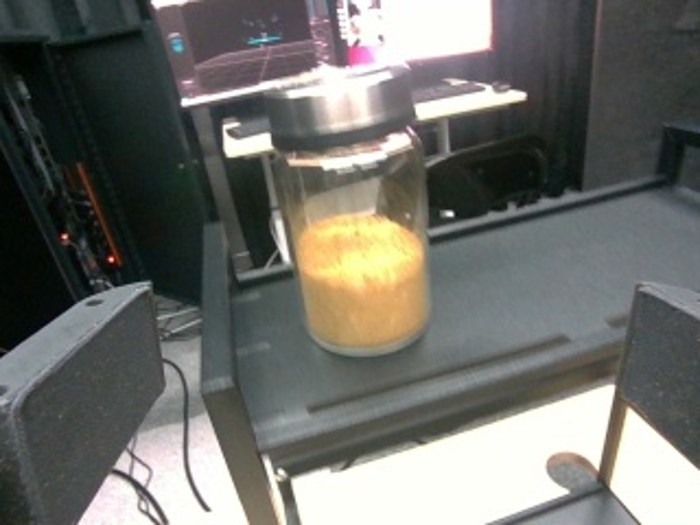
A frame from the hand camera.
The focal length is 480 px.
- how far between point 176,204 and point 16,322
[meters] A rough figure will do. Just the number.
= 0.7
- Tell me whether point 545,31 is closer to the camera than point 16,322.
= No.
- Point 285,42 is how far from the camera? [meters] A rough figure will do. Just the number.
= 1.9
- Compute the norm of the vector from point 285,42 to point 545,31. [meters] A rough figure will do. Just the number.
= 1.2
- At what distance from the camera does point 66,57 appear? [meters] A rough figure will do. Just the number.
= 1.8
